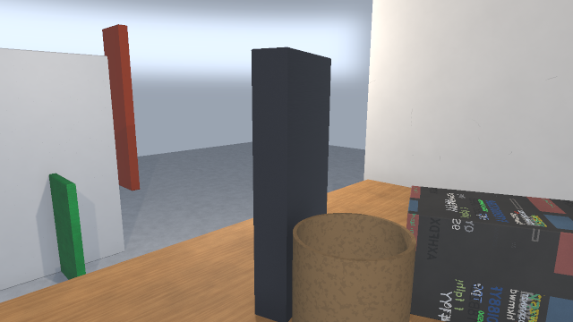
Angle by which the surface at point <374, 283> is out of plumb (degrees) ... 0
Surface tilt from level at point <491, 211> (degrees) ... 0
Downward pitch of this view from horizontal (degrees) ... 11
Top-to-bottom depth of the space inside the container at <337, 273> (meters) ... 0.103
